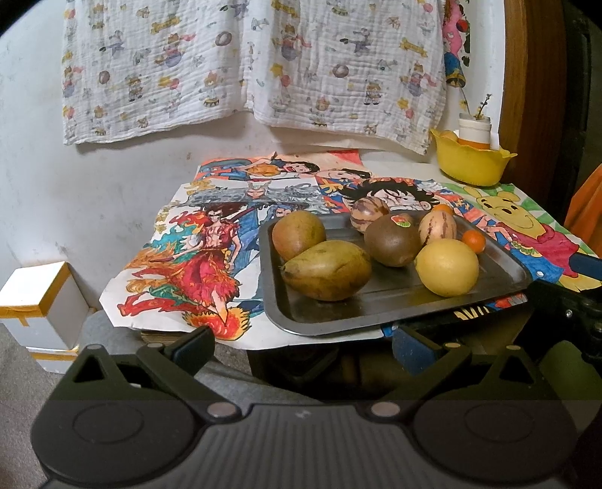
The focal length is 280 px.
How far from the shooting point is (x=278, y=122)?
1.727 feet

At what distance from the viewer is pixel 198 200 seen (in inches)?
16.60

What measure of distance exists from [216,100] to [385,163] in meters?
0.428

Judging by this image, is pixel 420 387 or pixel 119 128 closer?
pixel 420 387

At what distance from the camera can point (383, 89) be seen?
0.539 m

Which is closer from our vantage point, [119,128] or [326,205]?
[326,205]

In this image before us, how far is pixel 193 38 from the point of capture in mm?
429

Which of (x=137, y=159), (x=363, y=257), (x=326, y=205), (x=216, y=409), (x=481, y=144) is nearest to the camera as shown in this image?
(x=216, y=409)

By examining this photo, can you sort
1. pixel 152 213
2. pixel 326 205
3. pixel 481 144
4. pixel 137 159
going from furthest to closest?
pixel 152 213
pixel 137 159
pixel 481 144
pixel 326 205

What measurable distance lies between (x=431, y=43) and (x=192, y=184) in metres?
0.624

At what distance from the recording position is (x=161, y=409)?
5.3 cm

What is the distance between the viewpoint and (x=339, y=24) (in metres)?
0.442

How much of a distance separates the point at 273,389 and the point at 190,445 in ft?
0.526

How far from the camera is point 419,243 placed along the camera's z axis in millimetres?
276

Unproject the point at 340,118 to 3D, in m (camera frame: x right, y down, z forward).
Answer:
(0.083, -0.324, 0.574)

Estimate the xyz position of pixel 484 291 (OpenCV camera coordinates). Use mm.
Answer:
(181, 31, 237)

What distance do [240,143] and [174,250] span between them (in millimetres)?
390

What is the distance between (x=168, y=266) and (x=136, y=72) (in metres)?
0.523

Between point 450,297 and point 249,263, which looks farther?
point 249,263

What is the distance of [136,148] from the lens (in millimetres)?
565

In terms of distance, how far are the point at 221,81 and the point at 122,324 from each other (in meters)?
0.525

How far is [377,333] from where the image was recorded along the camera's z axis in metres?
0.208

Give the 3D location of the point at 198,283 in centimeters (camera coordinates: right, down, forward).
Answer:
(-10.9, 2.4, 27.2)
